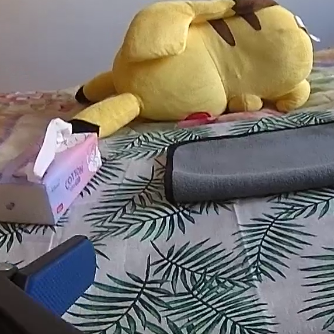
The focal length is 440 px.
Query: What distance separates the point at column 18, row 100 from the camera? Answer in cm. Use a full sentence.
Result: The z-distance from the camera to the point at column 18, row 100 is 98.5cm.
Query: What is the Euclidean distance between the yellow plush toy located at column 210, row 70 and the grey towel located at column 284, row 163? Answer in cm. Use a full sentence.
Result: The 3D distance between the yellow plush toy located at column 210, row 70 and the grey towel located at column 284, row 163 comes to 30.7cm.
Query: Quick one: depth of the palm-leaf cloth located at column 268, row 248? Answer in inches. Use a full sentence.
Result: The palm-leaf cloth located at column 268, row 248 has a depth from the camera of 14.7in.
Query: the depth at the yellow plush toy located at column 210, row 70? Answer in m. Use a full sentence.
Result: The yellow plush toy located at column 210, row 70 appears at a camera distance of 0.740m.
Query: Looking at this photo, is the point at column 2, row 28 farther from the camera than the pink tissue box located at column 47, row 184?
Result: yes
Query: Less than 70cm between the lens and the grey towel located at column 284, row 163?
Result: yes
